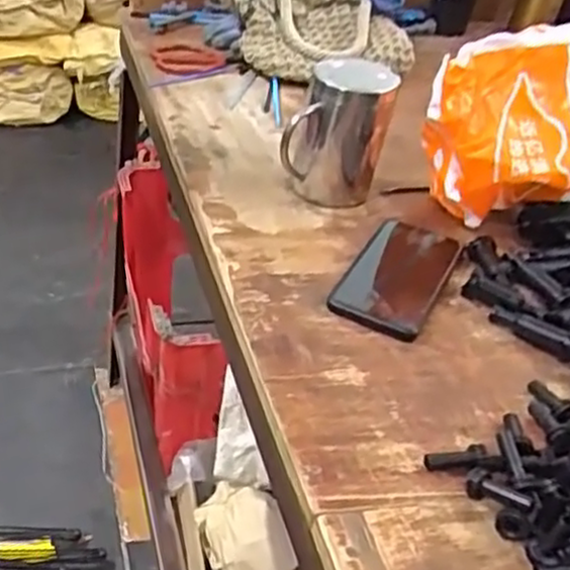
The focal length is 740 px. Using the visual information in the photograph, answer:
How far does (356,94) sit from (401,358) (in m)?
0.253

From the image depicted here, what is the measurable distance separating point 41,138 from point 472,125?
1.788 m

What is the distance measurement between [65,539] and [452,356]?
83.6cm

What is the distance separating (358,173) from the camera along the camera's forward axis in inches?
29.10

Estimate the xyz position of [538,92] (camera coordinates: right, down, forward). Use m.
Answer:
(0.207, -0.160, 0.686)

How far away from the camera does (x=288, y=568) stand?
91.3 cm

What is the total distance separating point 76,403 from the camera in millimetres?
1389

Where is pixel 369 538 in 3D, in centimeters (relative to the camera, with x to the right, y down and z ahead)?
(4.7, 14.9, 43.8)

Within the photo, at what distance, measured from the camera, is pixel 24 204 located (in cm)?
199.0

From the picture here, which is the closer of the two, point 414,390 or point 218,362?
point 414,390

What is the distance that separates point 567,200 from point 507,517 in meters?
0.361

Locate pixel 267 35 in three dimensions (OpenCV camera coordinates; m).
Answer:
(-0.028, -0.311, 0.956)

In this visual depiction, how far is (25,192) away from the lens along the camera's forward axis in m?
2.019

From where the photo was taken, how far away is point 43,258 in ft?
5.768

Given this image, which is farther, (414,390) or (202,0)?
(202,0)

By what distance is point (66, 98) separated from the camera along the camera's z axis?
87.53 inches

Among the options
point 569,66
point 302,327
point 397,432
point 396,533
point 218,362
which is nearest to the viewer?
point 396,533

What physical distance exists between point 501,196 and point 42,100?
1.799 metres

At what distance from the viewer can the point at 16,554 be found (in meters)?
1.115

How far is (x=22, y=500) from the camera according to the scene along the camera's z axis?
1213mm

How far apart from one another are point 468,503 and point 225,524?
1.829 feet

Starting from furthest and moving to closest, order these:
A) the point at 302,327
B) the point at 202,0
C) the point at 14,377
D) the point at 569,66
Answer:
1. the point at 14,377
2. the point at 202,0
3. the point at 569,66
4. the point at 302,327
